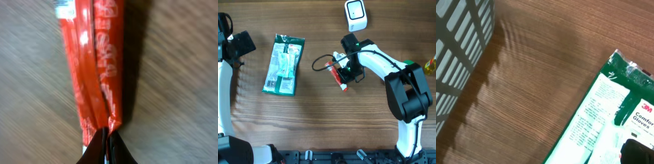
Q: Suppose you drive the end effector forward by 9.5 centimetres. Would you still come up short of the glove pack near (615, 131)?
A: yep
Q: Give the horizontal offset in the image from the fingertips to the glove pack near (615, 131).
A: right by 13.8 centimetres
